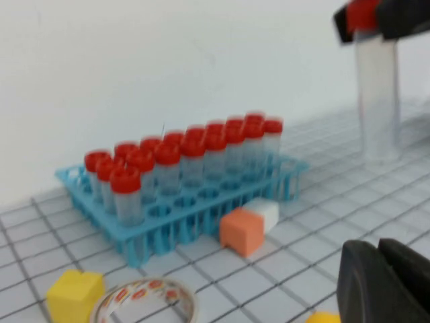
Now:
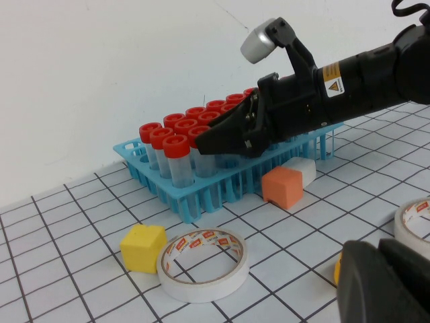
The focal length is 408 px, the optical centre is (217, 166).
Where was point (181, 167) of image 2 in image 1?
[130, 203]
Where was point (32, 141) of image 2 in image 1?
out of view
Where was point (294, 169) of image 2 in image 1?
[256, 211]
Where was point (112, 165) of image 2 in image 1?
[52, 191]
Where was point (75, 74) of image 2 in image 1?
[18, 86]
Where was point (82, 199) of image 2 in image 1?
[12, 229]
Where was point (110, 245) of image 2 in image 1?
[36, 290]
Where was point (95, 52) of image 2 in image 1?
[44, 64]
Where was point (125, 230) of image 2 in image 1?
[57, 272]
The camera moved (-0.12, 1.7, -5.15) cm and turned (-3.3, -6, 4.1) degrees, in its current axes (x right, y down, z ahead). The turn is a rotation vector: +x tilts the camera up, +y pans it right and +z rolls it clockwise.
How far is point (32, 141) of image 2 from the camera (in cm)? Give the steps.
Same point in image 1: out of view, so can't triangulate
Depth: about 60.8 cm
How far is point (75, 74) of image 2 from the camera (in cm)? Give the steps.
Same point in image 1: (18, 86)
Lens distortion: small
Without the rotation = (18, 86) rotated by (3.3, 6, -4.1) degrees = (61, 78)
Shift in x = 61 - 75 = -14 px
Pixels from centre = 61 - 217 = -156 px
Depth = (focal length * move right - pixels from centre * move ahead) / shift = (408 * (-0.12) - (-156) * (-5.15)) / (-14) = (-48.96 - 803.4) / (-14) = -852.36 / (-14) = 60.9 cm
